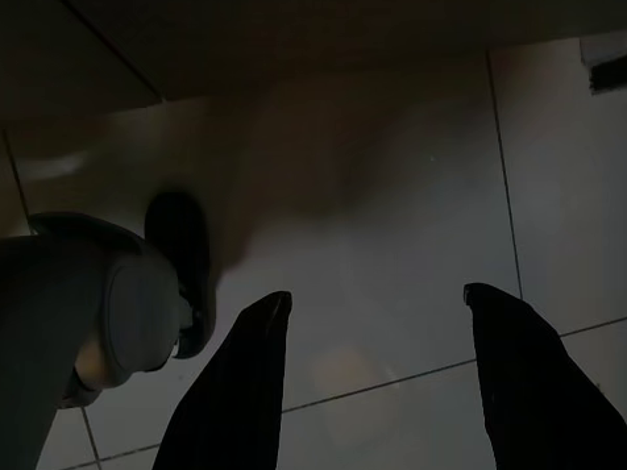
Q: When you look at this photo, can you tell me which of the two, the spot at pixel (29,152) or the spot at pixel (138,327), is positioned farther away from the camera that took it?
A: The spot at pixel (29,152).
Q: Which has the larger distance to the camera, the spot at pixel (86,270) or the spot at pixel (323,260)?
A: The spot at pixel (323,260).
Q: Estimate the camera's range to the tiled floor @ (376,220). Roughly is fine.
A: 62 cm.
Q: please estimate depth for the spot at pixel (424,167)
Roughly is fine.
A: 62 cm.
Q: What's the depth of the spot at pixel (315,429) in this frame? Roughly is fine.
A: 64 cm.
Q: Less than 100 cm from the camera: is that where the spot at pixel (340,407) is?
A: Yes.
